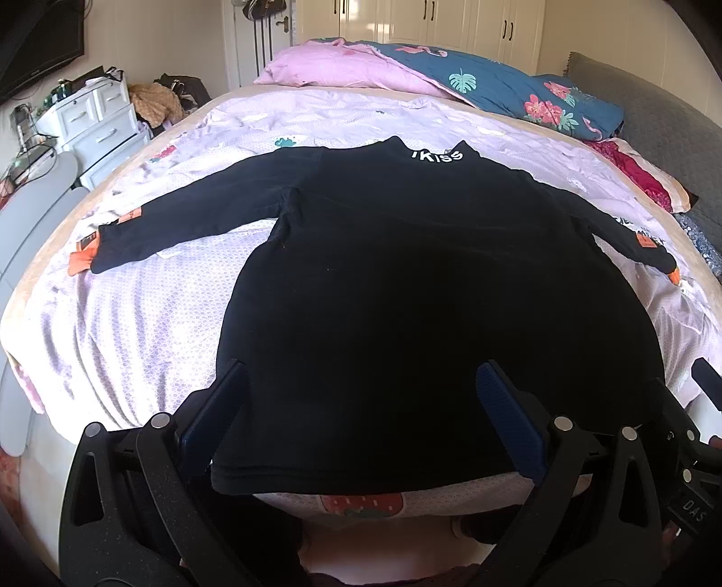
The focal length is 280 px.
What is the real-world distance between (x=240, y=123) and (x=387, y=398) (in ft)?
2.126

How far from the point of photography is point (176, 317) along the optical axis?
0.648 ft

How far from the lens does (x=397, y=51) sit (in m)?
0.909

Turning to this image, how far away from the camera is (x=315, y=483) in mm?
139

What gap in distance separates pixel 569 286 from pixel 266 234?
316 millimetres

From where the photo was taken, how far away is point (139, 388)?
15.7cm

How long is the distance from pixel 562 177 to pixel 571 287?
0.397 metres

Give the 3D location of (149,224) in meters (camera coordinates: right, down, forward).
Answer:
(-0.270, -0.081, 0.273)

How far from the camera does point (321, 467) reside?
0.142 metres

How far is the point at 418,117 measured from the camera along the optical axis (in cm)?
59.3

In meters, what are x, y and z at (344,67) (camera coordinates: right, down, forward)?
(-0.072, -0.960, 0.933)

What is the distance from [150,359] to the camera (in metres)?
0.172

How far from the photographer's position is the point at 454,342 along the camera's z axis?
187 millimetres

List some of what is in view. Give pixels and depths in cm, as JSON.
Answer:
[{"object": "pale lilac sheet", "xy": [136, 316], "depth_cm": 19.1}]

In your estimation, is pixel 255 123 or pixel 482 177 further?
pixel 255 123

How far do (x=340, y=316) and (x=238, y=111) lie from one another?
27.15 inches

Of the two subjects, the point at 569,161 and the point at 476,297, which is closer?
the point at 476,297

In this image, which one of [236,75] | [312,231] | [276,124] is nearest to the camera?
[312,231]
